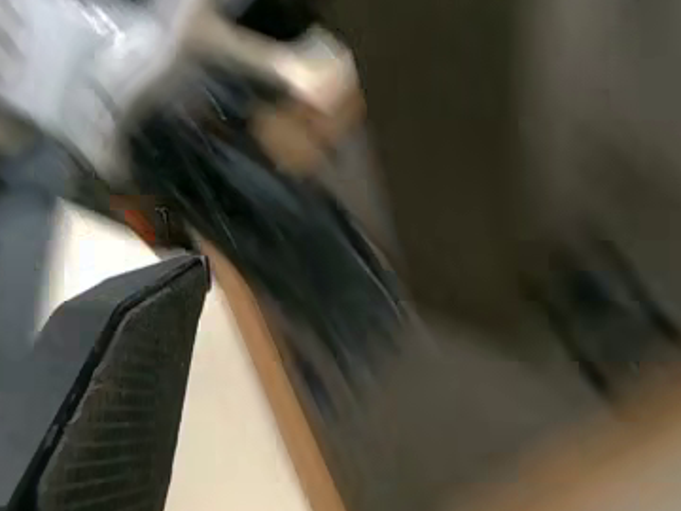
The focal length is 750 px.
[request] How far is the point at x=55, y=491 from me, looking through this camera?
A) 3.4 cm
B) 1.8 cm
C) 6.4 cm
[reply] C)
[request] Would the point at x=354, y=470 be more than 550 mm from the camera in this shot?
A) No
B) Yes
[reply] A)
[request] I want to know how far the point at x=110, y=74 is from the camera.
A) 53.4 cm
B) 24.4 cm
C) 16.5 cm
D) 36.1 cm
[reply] B)
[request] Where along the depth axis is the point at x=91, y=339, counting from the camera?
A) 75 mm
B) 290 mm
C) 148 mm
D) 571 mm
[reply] A)
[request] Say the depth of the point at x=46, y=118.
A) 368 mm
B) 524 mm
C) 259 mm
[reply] C)
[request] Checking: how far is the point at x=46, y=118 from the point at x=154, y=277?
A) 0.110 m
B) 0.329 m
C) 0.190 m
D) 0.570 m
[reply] C)
